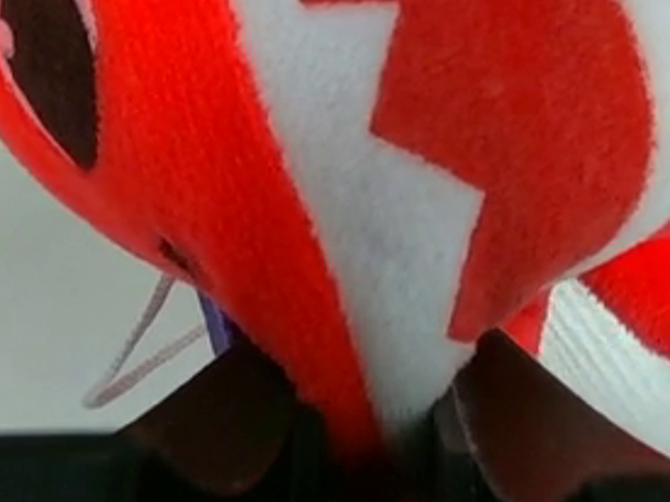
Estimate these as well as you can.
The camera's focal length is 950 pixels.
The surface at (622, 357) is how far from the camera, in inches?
14.7 inches
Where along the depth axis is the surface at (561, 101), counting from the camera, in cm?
8.4 centimeters
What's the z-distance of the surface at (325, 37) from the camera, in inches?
3.2 inches
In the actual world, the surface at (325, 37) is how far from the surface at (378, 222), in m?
0.018 meters
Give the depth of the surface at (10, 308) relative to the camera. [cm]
39.5 centimeters
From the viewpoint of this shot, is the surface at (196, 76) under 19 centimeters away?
Yep
